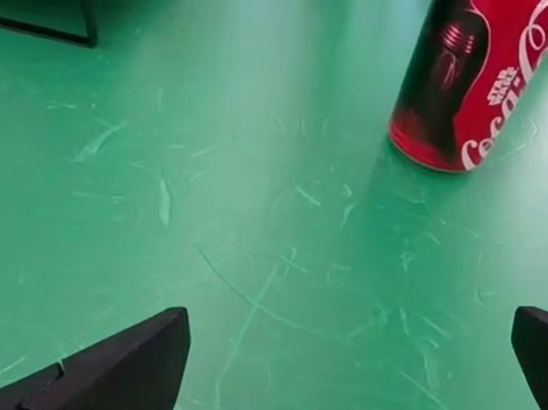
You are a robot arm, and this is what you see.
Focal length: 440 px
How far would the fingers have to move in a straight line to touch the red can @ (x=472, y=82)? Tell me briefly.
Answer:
About 18 cm.
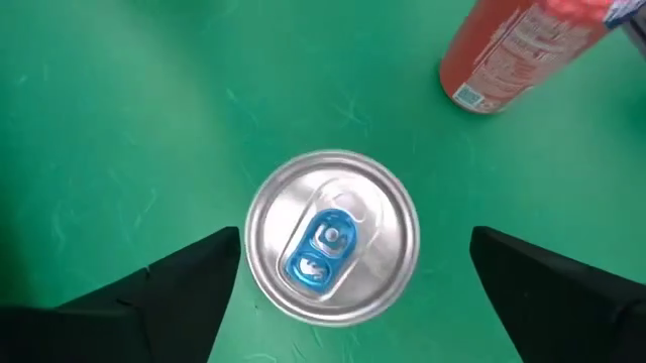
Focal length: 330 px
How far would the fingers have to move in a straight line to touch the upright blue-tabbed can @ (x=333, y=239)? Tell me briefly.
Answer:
About 1 cm.
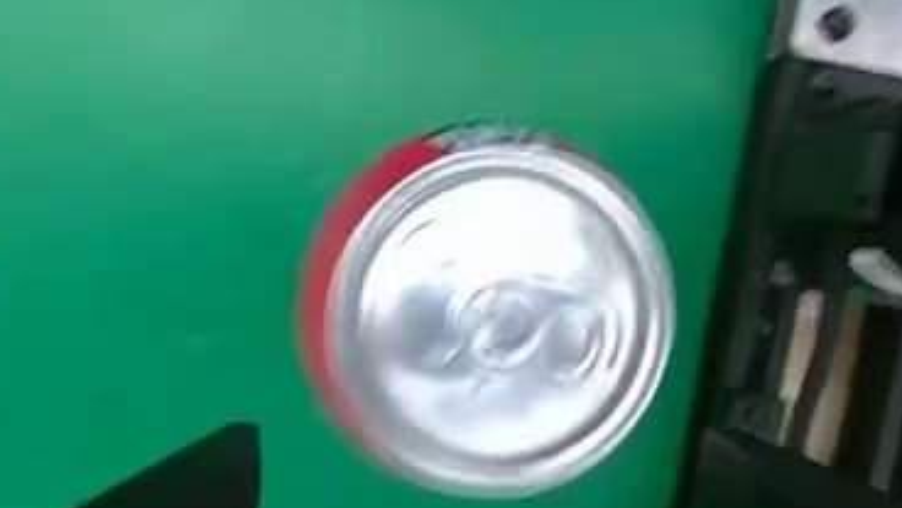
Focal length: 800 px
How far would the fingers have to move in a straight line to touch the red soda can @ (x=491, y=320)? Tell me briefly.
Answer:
About 2 cm.
